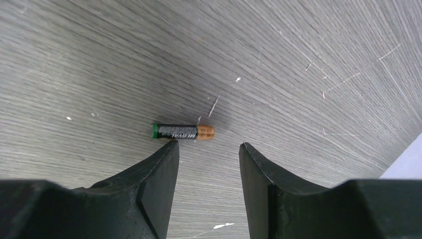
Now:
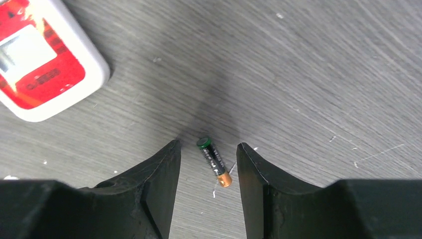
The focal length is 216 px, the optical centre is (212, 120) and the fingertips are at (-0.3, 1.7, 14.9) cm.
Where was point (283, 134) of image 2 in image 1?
[266, 61]
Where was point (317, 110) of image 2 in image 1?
[298, 33]
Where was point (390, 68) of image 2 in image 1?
out of view
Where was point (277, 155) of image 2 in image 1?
[259, 86]
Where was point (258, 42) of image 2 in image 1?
out of view
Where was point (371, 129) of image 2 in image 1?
[339, 56]
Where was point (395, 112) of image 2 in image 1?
[358, 39]
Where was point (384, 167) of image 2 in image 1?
[344, 97]
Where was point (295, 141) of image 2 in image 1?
[276, 69]
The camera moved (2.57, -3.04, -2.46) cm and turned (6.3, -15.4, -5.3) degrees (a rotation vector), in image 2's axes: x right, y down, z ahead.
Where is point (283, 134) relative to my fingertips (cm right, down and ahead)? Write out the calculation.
Same point in image 1: (266, 61)
Lens distortion: small
Corrected for the turn = (266, 61) rotated by (-6.3, 15.4, 5.3) degrees = (336, 89)
Parallax in x = 336 - 283 = 53 px
Pixels from centre = 336 - 212 = 124 px
Depth = (focal length · move right - pixels from centre · move ahead) / parallax = (216 · 2.57 - 124 · (-2.46)) / 53 = (555.12 - (-305.04)) / 53 = 860.16 / 53 = 16.2 cm
Right of the camera = (x - centre x) · depth / focal length = (283 - 212) · 16.2 / 216 = 5.3 cm
Down from the camera = (y - centre y) · depth / focal length = (134 - 120) · 16.2 / 216 = 1.0 cm
From the fingertips = (right, down, depth) - fingertips = (5.3, 1.0, 16.2) - (-0.3, 1.7, 14.9) = (5.6, -0.7, 1.3) cm
Would the fingertips close on that exact spot? no
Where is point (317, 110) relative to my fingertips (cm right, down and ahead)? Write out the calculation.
Same point in image 1: (298, 33)
Lens distortion: small
Corrected for the turn = (298, 33) rotated by (-6.3, 15.4, 5.3) degrees = (378, 60)
Parallax in x = 378 - 317 = 61 px
Pixels from centre = 378 - 212 = 166 px
Depth = (focal length · move right - pixels from centre · move ahead) / parallax = (216 · 2.57 - 166 · (-2.46)) / 61 = (555.12 - (-408.36)) / 61 = 963.48 / 61 = 15.8 cm
Right of the camera = (x - centre x) · depth / focal length = (317 - 212) · 15.8 / 216 = 7.7 cm
Down from the camera = (y - centre y) · depth / focal length = (110 - 120) · 15.8 / 216 = -0.7 cm
From the fingertips = (right, down, depth) - fingertips = (7.7, -0.7, 15.8) - (-0.3, 1.7, 14.9) = (8.0, -2.4, 0.9) cm
Would the fingertips close on that exact spot? no
